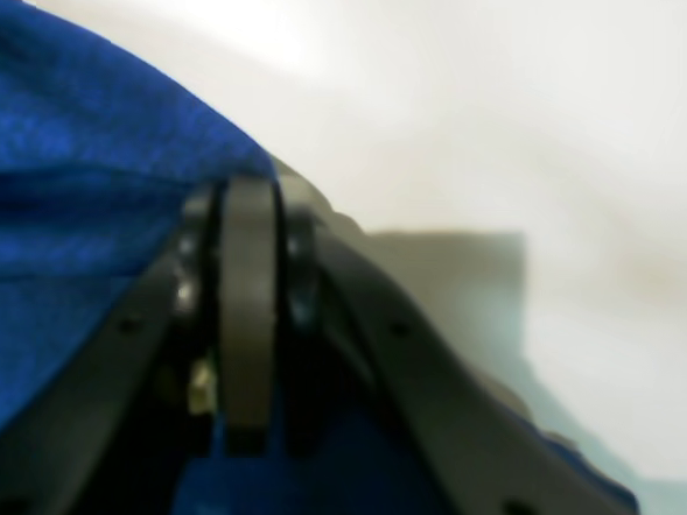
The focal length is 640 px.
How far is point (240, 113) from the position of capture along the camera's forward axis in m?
0.159

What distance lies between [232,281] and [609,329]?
11.2 cm

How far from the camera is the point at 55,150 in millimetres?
125

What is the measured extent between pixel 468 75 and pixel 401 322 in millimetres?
91

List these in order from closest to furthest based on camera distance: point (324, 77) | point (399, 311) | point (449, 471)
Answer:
1. point (449, 471)
2. point (399, 311)
3. point (324, 77)

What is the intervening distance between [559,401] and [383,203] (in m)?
0.069

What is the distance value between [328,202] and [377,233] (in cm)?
1.5

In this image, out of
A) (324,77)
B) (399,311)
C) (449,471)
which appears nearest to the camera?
(449,471)

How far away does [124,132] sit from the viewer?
0.421 feet

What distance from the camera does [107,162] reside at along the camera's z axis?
0.416 ft

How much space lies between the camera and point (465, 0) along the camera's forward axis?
157 millimetres

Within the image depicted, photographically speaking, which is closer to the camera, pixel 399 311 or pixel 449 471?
pixel 449 471

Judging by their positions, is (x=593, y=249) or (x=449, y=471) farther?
(x=593, y=249)

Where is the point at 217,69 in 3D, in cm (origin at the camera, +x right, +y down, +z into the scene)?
(-3.2, -4.7, 15.8)

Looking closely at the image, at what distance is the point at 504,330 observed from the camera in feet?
0.553

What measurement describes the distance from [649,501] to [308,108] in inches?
5.32

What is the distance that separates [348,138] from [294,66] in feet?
0.071

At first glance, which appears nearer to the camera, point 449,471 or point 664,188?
point 449,471

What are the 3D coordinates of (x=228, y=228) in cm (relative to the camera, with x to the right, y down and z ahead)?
(-1.9, -0.5, 10.0)

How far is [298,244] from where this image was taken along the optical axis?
0.334 ft

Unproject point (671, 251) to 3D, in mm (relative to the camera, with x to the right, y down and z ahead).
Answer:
(79, -1, 167)

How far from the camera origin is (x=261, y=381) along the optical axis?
0.094 m

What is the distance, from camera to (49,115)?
4.93 inches
